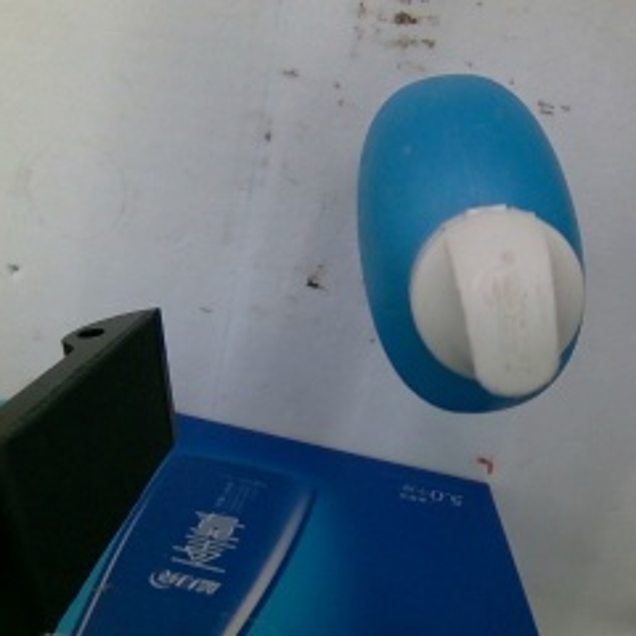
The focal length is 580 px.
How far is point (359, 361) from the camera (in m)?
0.30
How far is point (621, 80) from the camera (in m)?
0.28
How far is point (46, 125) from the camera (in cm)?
28.2
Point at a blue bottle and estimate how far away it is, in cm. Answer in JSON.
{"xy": [470, 234], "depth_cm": 10.5}
